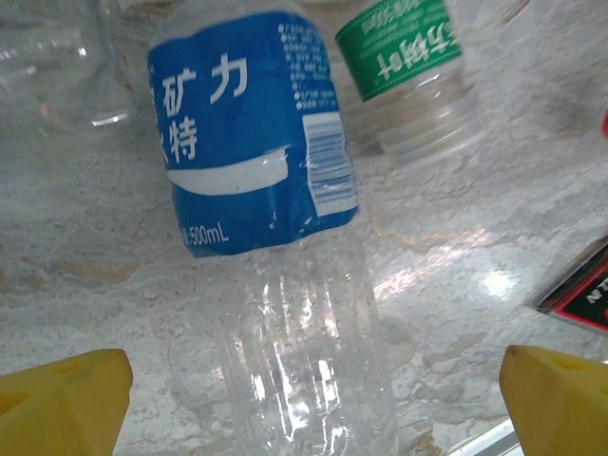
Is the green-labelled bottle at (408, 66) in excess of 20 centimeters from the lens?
No
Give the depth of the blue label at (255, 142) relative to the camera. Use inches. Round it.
About 4 inches from the camera.
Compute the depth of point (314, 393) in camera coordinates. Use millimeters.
Point (314, 393) sits about 183 millimeters away.
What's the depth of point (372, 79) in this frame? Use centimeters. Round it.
14 centimeters.
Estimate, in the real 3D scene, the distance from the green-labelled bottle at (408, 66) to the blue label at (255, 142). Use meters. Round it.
Straight line: 0.06 meters.
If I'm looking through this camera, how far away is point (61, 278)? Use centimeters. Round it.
Point (61, 278) sits about 16 centimeters away.
